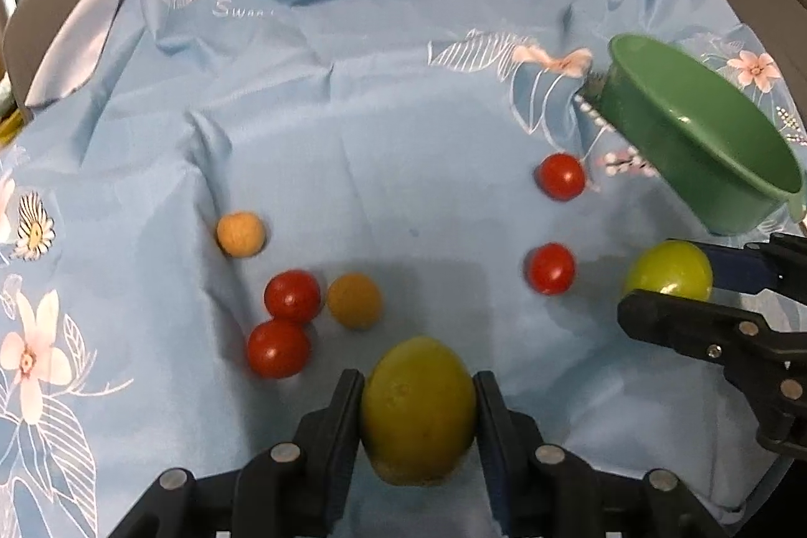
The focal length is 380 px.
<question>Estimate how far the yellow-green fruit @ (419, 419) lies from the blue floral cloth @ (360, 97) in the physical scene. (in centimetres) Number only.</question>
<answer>25.2</answer>
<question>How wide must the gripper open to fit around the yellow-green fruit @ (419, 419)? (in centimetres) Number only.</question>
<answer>3.2</answer>
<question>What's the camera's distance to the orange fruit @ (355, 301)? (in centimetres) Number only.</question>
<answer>17.1</answer>
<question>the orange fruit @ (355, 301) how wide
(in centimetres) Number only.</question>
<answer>2.8</answer>
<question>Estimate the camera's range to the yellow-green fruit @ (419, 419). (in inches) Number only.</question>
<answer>3.7</answer>
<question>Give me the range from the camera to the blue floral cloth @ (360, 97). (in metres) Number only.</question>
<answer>0.265</answer>
